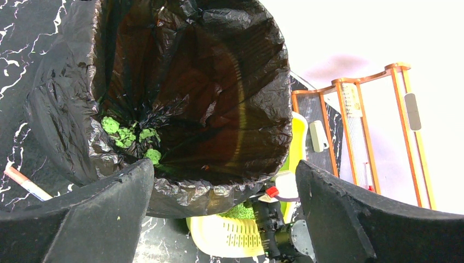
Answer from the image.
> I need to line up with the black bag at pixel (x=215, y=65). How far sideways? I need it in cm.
left 1.9 centimetres
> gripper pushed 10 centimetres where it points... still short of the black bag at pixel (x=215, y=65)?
yes
